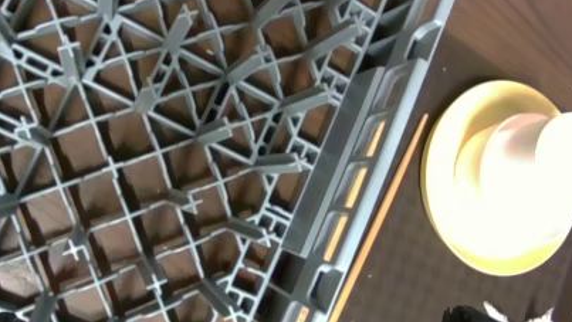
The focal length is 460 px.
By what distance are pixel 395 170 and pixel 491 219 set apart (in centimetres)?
10.4

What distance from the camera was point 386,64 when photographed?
1.255ft

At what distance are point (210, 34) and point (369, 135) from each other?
0.148 metres

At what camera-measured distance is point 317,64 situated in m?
0.408

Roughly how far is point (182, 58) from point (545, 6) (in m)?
0.398

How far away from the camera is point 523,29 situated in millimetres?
512

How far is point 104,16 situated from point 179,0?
0.062 m

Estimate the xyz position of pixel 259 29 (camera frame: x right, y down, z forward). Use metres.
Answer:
(-0.023, -0.109, 0.384)

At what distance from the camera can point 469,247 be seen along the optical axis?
1.493ft

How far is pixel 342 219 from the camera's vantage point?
1.085 ft

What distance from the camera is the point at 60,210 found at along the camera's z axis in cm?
32.4

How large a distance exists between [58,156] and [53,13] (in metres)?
0.108

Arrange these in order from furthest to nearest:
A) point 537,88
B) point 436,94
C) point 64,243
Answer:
1. point 537,88
2. point 436,94
3. point 64,243

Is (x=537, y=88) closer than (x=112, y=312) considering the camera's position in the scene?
No

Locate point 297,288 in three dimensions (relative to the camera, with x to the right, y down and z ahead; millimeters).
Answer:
(7, 93, 335)

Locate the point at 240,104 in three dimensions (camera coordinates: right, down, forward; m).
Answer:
(-0.038, -0.046, 0.376)

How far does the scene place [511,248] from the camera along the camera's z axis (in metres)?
0.474

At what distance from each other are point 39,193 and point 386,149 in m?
0.252

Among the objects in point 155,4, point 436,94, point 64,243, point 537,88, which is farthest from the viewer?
point 537,88

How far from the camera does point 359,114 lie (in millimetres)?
381

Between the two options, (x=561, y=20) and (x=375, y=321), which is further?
(x=561, y=20)

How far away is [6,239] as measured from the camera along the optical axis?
310 millimetres

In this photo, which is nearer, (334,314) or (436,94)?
(334,314)
